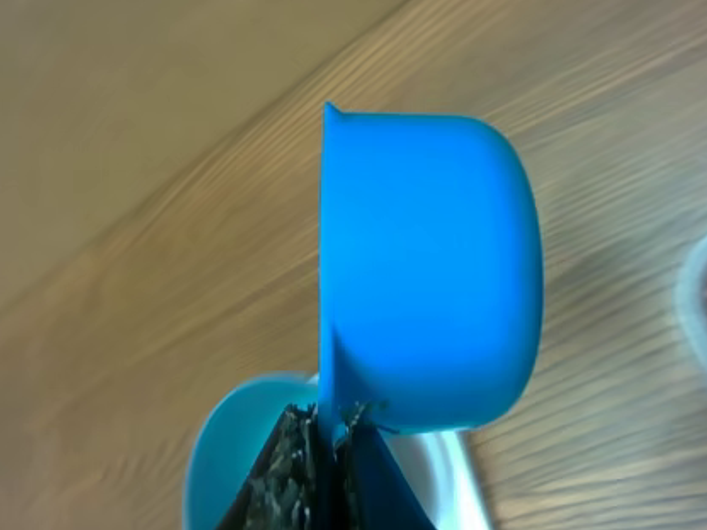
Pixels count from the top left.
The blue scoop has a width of 39 millimetres.
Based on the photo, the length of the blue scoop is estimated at 59 millimetres.
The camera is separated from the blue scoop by 92 millimetres.
